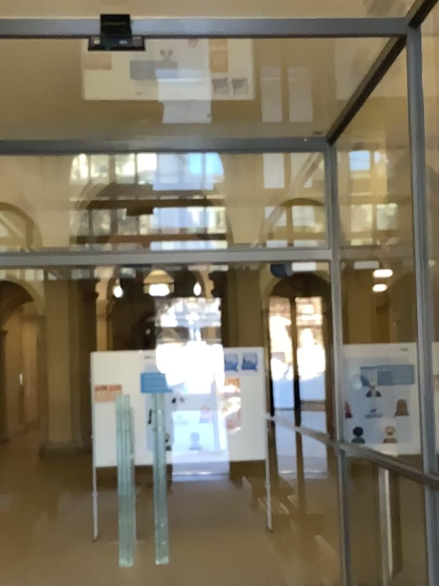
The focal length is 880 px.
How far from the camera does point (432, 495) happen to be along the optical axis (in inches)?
154

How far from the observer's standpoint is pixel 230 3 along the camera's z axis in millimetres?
3964

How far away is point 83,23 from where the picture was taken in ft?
13.4

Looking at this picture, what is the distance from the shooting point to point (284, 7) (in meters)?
4.05
